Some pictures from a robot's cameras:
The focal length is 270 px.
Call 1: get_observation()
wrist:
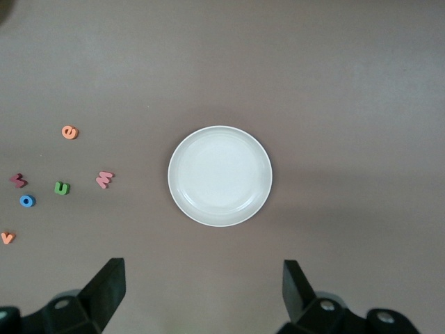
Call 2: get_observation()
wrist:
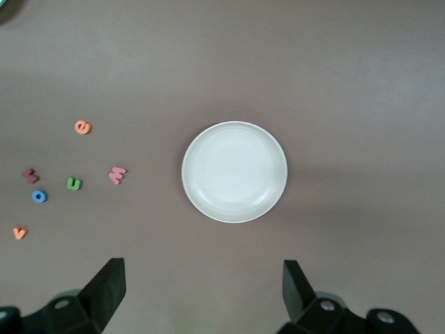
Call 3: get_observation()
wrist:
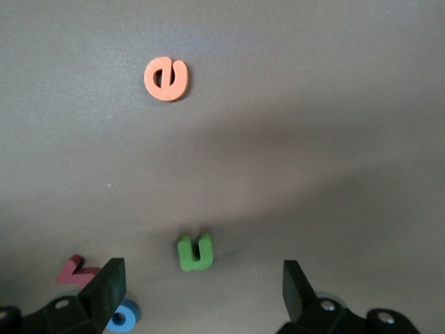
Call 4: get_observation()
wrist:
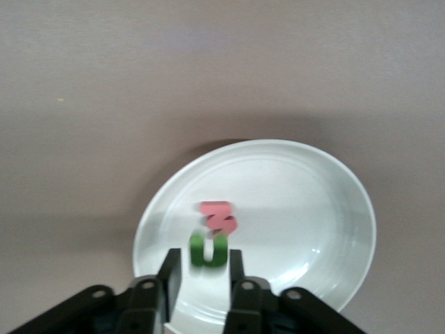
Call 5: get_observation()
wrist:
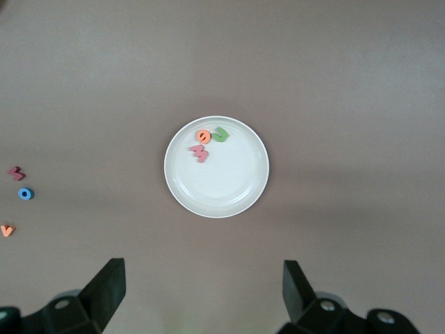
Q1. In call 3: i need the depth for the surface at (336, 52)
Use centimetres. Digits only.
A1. 16.4

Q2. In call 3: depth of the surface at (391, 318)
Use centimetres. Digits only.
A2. 9.4

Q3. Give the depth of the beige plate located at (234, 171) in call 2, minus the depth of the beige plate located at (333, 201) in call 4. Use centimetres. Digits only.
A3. 30.1

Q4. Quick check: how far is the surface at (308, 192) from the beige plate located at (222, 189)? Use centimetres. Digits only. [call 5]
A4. 17.3

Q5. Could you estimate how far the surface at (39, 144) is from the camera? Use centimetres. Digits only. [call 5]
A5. 52.9

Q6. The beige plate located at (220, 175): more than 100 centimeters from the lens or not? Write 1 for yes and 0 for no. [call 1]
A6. 0

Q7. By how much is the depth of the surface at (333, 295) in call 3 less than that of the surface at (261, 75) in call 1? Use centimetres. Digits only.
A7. 29.3

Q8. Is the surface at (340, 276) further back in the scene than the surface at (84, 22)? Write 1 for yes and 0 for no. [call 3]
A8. 1

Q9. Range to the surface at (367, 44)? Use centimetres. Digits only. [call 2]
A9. 47.8

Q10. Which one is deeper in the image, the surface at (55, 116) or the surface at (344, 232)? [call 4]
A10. surface at (344, 232)

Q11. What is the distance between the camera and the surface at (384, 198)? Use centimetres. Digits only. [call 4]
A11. 24.3

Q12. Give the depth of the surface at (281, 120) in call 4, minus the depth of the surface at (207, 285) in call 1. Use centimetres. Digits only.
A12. -38.0

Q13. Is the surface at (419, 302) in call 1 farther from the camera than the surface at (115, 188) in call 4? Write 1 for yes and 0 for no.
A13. 1

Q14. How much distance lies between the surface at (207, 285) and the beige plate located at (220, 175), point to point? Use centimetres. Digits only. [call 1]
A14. 25.3

